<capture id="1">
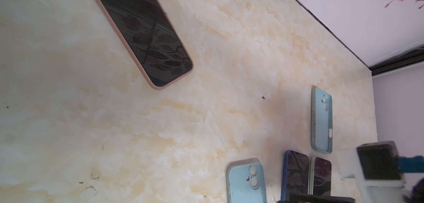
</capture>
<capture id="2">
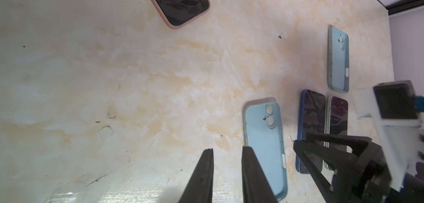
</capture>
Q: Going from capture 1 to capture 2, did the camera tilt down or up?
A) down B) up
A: A)
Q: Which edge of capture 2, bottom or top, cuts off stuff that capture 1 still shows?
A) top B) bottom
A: A)
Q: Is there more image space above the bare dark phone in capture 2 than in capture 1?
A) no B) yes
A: A)
